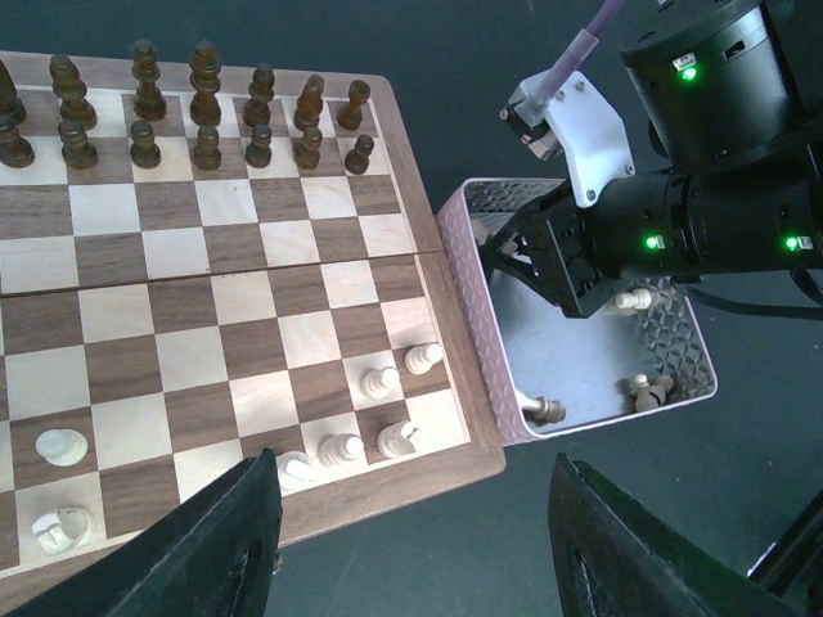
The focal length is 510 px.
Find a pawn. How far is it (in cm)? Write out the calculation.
Location: (358, 154)
Edge pixels: (353, 173), (364, 135)
Span in the image = sqrt((364 - 353)^2 + (173 - 135)^2) = 40 px
Actual span ≈ 2.6 cm
Distance = focal length * actual span / span in the image = 510 * 2.6 / 40 = 33.1 cm
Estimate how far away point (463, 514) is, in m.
0.30
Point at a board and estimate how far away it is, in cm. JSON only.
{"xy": [210, 343], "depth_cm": 25.9}
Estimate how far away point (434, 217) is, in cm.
34.0
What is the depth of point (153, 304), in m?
0.26
